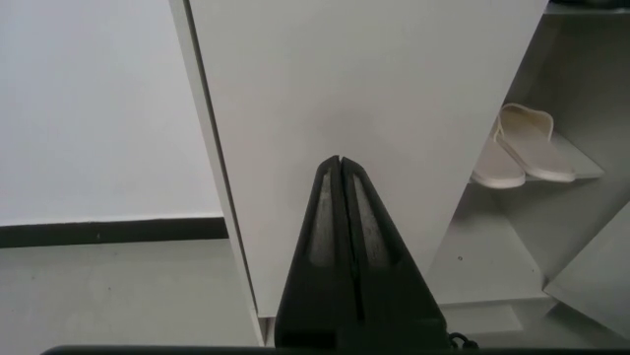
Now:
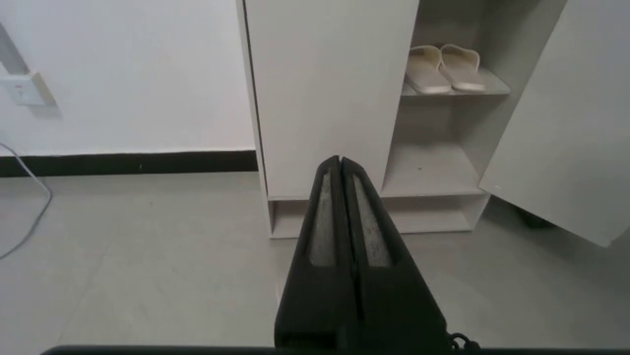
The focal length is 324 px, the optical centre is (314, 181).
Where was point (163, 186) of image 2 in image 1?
[125, 264]
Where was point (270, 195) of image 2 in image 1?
[260, 312]
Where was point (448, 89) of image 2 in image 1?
[522, 180]
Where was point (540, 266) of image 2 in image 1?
out of view
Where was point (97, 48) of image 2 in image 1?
[19, 101]
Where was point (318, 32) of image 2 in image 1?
[333, 123]
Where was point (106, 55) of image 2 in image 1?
[33, 109]
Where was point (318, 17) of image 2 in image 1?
[334, 102]
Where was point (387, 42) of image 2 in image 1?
[448, 136]
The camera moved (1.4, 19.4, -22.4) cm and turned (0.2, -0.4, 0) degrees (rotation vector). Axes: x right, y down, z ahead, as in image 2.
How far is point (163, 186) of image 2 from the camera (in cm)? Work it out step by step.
In image 1: (125, 264)
Lens distortion: small
With the camera's turn undone = (125, 264) rotated by (-0.2, 0.4, 0) degrees = (128, 265)
Parallax in y = 265 - 186 = 79 px
Pixels from centre = 265 - 181 = 84 px
Depth = (focal length * move down - pixels from centre * move ahead) / parallax = (324 * 19.4 - 84 * (-22.4)) / 79 = (6285.6 - (-1881.6)) / 79 = 8167.2 / 79 = 103.4 cm
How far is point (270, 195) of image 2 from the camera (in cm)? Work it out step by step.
In image 1: (260, 312)
Lens distortion: small
With the camera's turn undone = (260, 312) rotated by (-0.2, 0.4, 0) degrees = (262, 313)
Parallax in y = 313 - 195 = 118 px
Pixels from centre = 313 - 181 = 132 px
Depth = (focal length * move down - pixels from centre * move ahead) / parallax = (324 * 19.4 - 132 * (-22.4)) / 118 = (6285.6 - (-2956.8)) / 118 = 9242.4 / 118 = 78.3 cm
